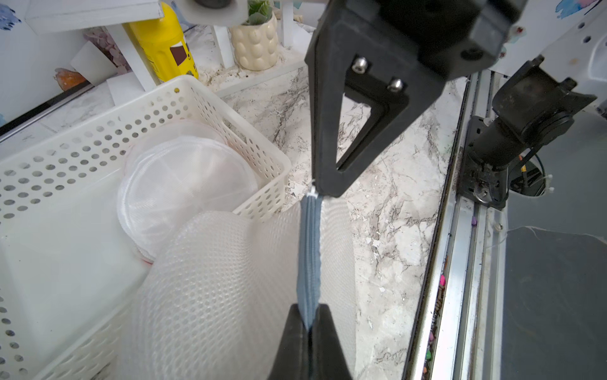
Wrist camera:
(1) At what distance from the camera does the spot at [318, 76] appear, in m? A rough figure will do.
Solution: 0.09 meters
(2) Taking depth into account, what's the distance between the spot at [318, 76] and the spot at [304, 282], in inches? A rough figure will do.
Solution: 3 inches
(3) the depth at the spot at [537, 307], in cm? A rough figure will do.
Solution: 28 centimeters
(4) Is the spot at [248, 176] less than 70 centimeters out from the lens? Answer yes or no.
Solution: yes
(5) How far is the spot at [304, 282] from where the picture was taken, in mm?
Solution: 84 millimeters
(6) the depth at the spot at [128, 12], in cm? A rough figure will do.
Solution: 28 centimeters
